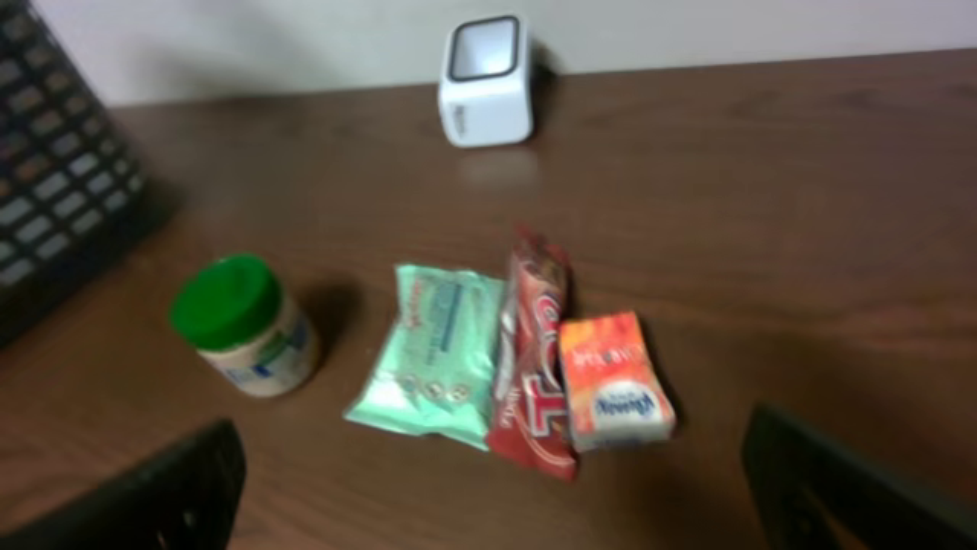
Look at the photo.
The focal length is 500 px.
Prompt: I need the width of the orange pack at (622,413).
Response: 0.046 m

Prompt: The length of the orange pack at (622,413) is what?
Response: 0.070 m

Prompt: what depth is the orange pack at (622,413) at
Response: 0.251 m

